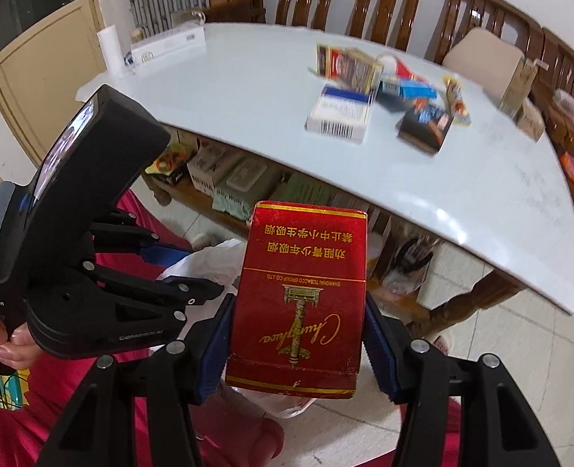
Q1. In this photo, does the white table at pixel 258,106 lie less than 22 cm from the point the shot was taken from?
A1. no

Q2. Report the point-to-point distance between the white table at pixel 258,106 and the black box at pixel 424,128. In centimeters, please.
A2. 19.7 cm

Q3. how about pixel 104,272, is it farther than 20 cm from the camera
A3. no

Q4. Is it the black box at pixel 424,128 or the red cigarette carton at pixel 299,296 that's closer to the camera?
A4. the red cigarette carton

Q5. how far away is pixel 125,250 from the camera in this shot
In centimeters, please.
A5. 15.9 cm

Q6. Please tell me whether pixel 375,189 or pixel 307,326 is farther from the camera.
A6. pixel 375,189

